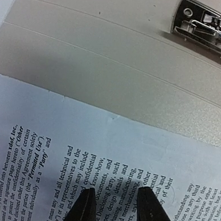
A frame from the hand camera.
### Calculate the gripper-frame translation, excluding approach, that aligns the gripper with the sheet at (81,157). (in m) A rough figure will do. Answer in a sentence.
You point straight at the sheet at (81,157) after moving 0.02 m to the left and 0.02 m up.

### How much should the hand move in the plane normal to the approach direction to point right at the folder at (110,61), in m? A rough figure will do. Answer in a sentence.
Pointing the fingers straight at the folder at (110,61) calls for a shift of 0.00 m to the left and 0.06 m up.

### Project the fingertip-to-folder at (110,61) vector onto the approach axis: how long is it, in m? A rough figure will do. Answer in a sentence.
The fingertips would draw level with the folder at (110,61) after a forward move of 0.04 m.

